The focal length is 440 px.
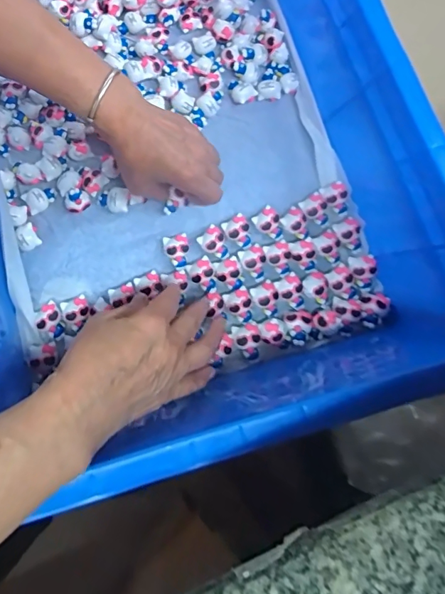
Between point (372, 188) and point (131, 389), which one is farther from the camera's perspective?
point (372, 188)

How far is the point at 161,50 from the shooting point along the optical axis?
0.448 metres

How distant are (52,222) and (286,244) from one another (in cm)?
24.0

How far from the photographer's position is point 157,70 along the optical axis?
1.442ft

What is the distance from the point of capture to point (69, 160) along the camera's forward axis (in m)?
0.427

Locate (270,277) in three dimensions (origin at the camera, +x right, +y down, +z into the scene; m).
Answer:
(0.043, -0.028, 0.477)

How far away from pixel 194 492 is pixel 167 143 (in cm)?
70.3

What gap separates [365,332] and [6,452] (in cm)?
34.2

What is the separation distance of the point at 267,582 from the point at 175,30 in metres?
0.485

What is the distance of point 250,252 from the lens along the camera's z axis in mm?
461

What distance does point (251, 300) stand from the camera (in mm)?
460

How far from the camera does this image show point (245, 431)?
1.092 feet

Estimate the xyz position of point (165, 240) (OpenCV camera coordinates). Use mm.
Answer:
(-59, -60, 444)

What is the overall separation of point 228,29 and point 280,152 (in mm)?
151

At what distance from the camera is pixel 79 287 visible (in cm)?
43.7

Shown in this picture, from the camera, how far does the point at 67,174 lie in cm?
41.5

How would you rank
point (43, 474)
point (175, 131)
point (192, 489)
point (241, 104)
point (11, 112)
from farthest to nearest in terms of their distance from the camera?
1. point (192, 489)
2. point (241, 104)
3. point (11, 112)
4. point (175, 131)
5. point (43, 474)

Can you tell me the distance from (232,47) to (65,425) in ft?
1.353

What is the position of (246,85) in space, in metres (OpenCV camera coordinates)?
(0.028, -0.236, 0.461)

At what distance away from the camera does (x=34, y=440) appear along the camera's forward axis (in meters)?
0.269

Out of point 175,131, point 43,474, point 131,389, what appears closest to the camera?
point 43,474

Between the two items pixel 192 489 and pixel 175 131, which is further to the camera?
pixel 192 489

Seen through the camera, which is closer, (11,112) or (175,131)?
(175,131)
